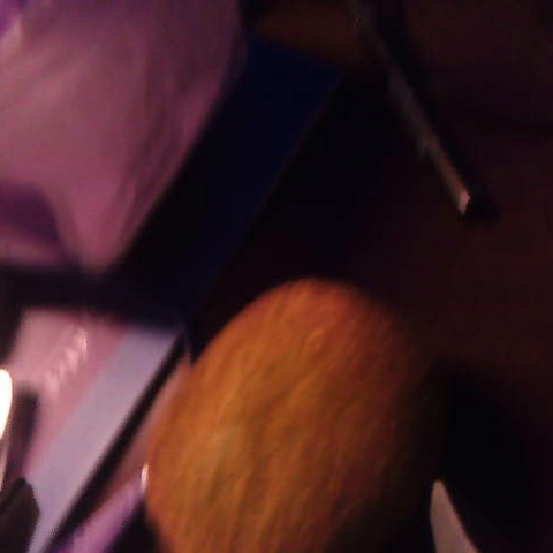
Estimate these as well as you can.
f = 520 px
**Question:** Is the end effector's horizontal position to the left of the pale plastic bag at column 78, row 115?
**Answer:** Nope.

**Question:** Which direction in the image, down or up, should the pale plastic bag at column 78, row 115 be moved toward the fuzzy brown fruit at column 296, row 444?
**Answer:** down

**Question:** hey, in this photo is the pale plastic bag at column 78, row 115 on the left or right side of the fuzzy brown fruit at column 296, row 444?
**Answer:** left

